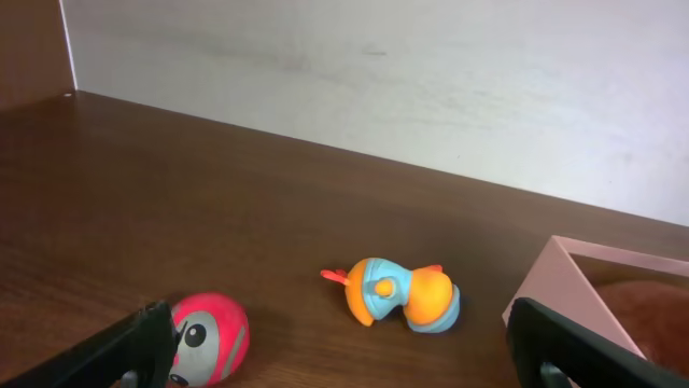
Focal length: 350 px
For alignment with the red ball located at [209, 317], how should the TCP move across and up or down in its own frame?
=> It's 8.4 cm left and 9.2 cm down in the gripper's frame.
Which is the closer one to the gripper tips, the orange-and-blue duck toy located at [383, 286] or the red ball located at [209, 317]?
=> It's the red ball that's closer.
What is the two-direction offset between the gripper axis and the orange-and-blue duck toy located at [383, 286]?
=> You'd move 3.1 cm right and 11.8 cm down.
